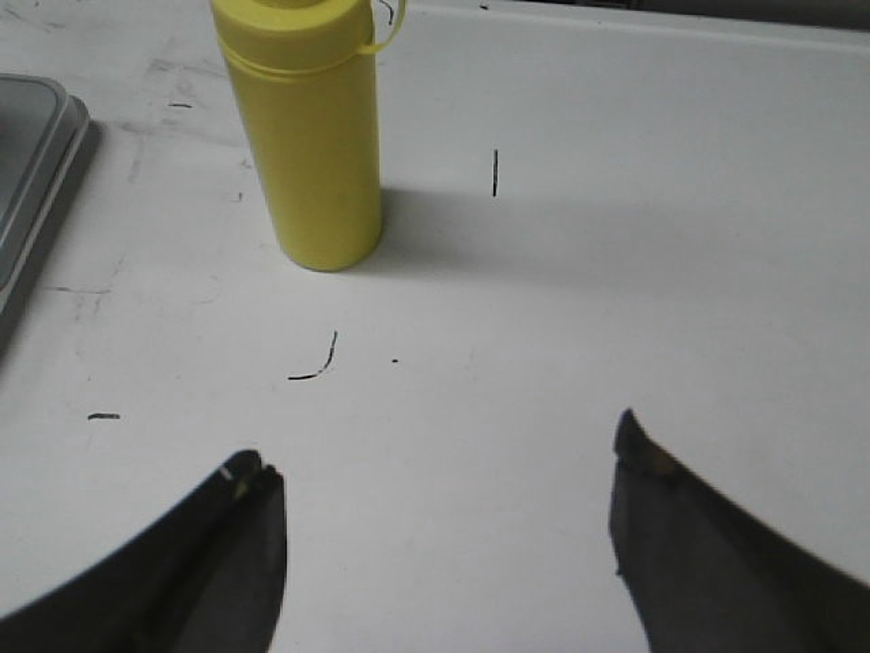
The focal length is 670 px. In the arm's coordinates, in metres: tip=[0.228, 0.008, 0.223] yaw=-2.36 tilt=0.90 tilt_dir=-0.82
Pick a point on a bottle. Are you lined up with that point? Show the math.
Bottle: at (301, 55)
Where the gripper would land if it went straight down: (430, 629)
Offset right in the picture ≈ -0.049 m
Offset up in the picture ≈ 0.178 m
Picture right, in the arm's axes = (cos(yaw), sin(yaw)) = (cos(-2.36), sin(-2.36)) = (-0.710, -0.704)
Picture up, in the arm's axes = (-sin(yaw), cos(yaw)) = (0.704, -0.710)
Move = offset right × picture right + offset up × picture up = -0.049 × (-0.710, -0.704) + 0.178 × (0.704, -0.710) = (0.160, -0.092) m
New position = tip + move = (0.228, 0.008) + (0.160, -0.092) = (0.388, -0.084) m
Distance to move = √(0.160² + (-0.092)²) = 0.185 m
Lined up (within 0.02 m)? 0.185 ≥ 0.02, so no
